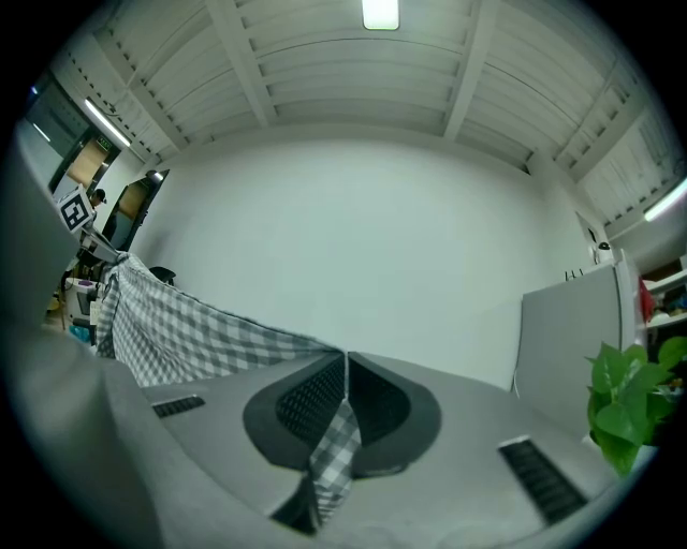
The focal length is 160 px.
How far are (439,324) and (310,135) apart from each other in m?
1.556

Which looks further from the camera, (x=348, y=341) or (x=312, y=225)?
(x=312, y=225)

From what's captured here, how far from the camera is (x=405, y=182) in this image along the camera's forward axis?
2.725 ft

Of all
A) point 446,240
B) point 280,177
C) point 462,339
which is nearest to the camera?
point 462,339

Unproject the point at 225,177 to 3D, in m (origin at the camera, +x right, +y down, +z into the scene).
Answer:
(-0.966, -0.777, 1.022)

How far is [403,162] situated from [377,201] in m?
0.391

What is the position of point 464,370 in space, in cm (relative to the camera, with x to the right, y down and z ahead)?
(50.7, 41.6, 53.5)

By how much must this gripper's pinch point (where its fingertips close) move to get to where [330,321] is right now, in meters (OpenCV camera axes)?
(-0.056, 0.147, 0.546)

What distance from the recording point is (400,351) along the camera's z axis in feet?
1.943

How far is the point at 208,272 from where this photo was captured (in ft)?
2.548

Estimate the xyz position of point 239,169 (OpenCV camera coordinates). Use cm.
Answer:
(-83.7, -82.2, 102.4)

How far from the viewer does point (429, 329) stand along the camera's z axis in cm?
60.4

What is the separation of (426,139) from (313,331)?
4.951ft

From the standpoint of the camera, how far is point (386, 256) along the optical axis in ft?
2.336

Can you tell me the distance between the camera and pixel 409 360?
57.6 cm

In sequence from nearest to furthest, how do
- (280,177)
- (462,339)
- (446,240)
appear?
(462,339), (446,240), (280,177)

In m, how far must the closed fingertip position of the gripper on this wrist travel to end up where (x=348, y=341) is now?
0.563

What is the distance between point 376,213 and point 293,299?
0.574m

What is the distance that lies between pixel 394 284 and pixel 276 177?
3.250ft

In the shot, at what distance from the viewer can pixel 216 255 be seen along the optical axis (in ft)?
2.635

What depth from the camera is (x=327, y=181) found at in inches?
34.45

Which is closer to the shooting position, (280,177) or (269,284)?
(269,284)

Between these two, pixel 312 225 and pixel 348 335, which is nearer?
pixel 348 335

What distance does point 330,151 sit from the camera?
3.168 ft

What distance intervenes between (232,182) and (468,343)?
1754mm

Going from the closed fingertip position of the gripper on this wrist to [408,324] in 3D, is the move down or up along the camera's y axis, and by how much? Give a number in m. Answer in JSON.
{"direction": "down", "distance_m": 0.157}

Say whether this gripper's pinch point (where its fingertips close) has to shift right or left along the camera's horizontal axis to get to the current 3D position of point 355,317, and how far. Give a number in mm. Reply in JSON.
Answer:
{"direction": "right", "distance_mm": 51}
